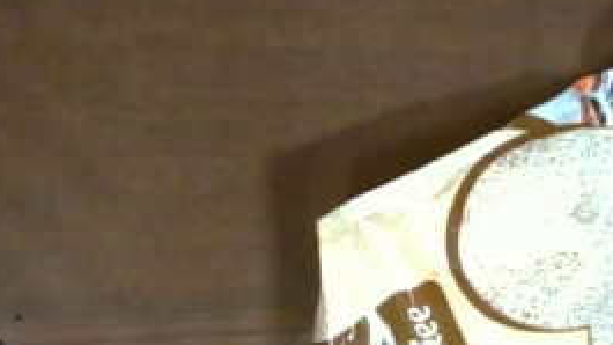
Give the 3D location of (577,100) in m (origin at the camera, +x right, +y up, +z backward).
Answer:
(0.119, 0.031, -0.319)

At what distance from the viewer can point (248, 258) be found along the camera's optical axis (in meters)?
0.332

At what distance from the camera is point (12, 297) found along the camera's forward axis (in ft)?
1.085

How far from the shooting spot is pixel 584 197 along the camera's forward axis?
12.56 inches

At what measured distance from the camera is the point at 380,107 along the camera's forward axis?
325 millimetres

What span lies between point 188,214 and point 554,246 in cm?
15.7

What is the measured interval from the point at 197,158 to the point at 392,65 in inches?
3.60

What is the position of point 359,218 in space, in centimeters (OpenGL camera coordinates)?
(2.2, -1.8, -30.5)

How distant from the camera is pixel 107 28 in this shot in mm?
317

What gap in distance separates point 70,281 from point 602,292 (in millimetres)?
227

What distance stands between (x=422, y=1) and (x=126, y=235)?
16.0 centimetres

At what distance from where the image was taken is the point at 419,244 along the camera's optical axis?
310 mm

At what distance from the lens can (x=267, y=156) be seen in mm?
326

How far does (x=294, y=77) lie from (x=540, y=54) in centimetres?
10.9

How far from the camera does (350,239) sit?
0.305 meters

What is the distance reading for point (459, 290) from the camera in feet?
1.030

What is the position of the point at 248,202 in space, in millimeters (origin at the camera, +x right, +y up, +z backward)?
(-24, -12, -329)

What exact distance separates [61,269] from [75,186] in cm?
3.5
